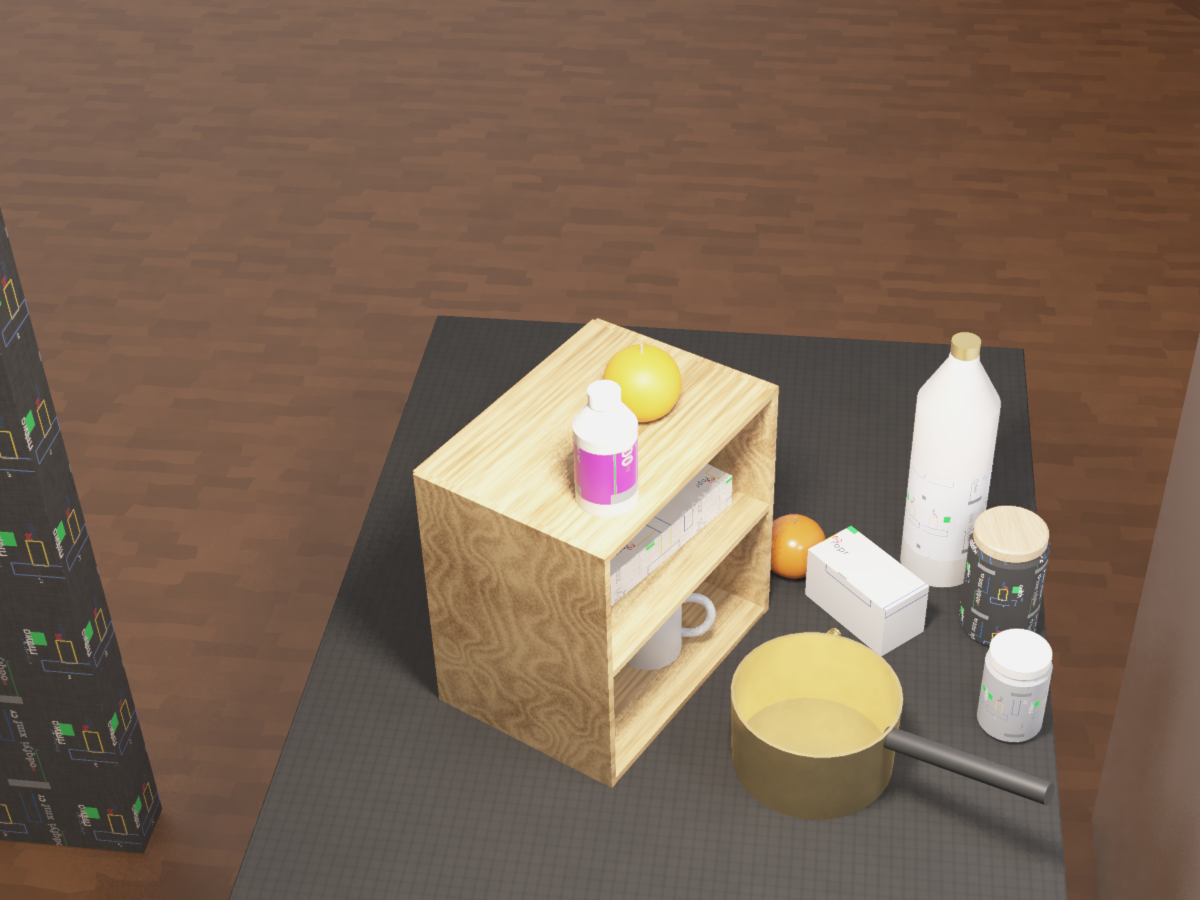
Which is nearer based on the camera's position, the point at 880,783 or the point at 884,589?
the point at 880,783

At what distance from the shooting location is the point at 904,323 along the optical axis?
410.0 cm

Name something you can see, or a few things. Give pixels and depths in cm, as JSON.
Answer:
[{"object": "bottle", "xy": [605, 453], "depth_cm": 164.2}, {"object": "jar", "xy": [1004, 573], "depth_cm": 190.6}]

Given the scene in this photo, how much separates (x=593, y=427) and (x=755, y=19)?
391.7 centimetres

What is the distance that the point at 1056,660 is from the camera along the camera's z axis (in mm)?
3269

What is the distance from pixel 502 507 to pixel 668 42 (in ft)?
12.256

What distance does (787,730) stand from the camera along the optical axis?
1.889m

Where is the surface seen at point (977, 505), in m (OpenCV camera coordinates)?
(0.414, 0.061, 1.992)

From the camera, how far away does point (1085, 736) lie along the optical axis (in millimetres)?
3127

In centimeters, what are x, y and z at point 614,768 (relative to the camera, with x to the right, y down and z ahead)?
(1.5, 32.1, 182.8)

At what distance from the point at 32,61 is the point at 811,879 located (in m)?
4.226

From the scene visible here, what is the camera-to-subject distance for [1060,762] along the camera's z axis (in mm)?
3083

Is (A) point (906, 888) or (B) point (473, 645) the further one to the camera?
(B) point (473, 645)

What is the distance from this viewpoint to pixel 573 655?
1753 mm

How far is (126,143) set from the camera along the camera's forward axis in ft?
15.874

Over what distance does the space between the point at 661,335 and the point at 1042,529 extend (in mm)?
702

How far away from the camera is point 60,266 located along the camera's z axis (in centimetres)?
437.5
